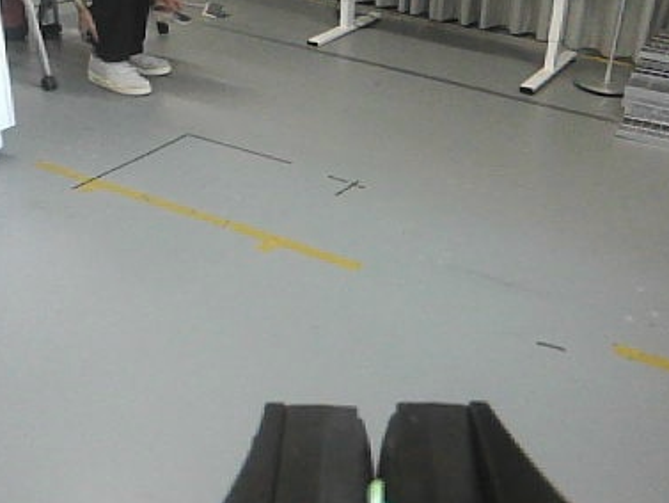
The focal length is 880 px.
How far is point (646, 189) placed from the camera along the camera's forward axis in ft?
9.096

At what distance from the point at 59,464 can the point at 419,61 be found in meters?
2.691

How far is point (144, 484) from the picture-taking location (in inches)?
61.44

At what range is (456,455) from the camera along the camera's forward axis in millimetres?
105

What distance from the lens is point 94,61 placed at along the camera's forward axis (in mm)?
3287

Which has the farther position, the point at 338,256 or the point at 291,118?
the point at 291,118

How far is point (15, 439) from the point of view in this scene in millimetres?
1650

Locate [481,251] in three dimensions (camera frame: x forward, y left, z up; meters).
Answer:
(2.354, -0.399, 0.001)

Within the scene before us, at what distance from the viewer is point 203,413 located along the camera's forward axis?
172.8cm

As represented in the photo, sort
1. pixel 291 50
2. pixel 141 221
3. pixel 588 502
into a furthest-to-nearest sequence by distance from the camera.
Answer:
1. pixel 291 50
2. pixel 141 221
3. pixel 588 502

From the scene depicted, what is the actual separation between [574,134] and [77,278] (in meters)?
1.869

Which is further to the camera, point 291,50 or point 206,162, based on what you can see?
point 291,50

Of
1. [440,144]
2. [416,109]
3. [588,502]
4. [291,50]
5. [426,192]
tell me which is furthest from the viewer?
[291,50]

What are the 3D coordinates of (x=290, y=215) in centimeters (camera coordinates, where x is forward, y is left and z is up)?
(248.0, 12.6, 10.1)

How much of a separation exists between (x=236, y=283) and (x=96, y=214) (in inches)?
20.95

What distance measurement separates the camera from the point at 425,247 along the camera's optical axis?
7.733 ft

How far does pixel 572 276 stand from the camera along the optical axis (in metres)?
2.267

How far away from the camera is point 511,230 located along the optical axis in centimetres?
247.7

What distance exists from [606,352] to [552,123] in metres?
1.483

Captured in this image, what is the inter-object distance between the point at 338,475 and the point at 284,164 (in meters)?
2.702

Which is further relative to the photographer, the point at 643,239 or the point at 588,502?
the point at 643,239

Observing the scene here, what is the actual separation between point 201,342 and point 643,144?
1919mm

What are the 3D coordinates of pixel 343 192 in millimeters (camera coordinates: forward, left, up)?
(2623, -26, 177)
